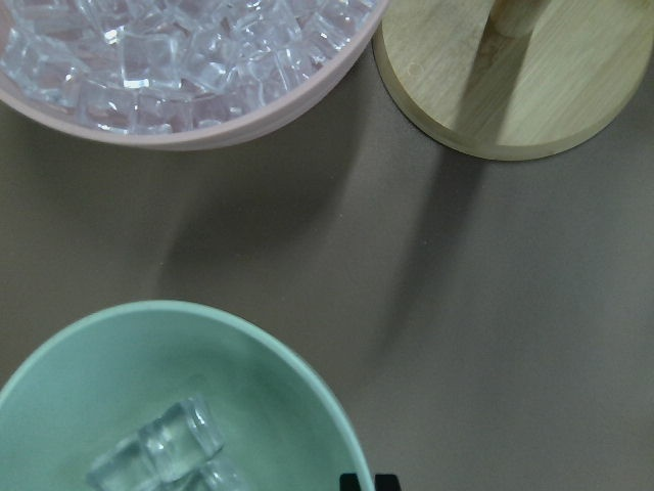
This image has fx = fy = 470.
Which of the spot at (241, 338) and the spot at (610, 364) is at the greater distance from the camera?
the spot at (610, 364)
What's the depth of the spot at (483, 40) in this frame?
~254 mm
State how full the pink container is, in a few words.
full of clear cubes
how much deeper in the frame is the spot at (289, 272) than the spot at (166, 359)
~76 mm
Is distance camera to the mint-green bowl at (246, 368) smaller than 100 mm? (Y/N)
N
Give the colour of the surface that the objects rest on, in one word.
grey
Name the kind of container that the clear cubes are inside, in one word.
bowl
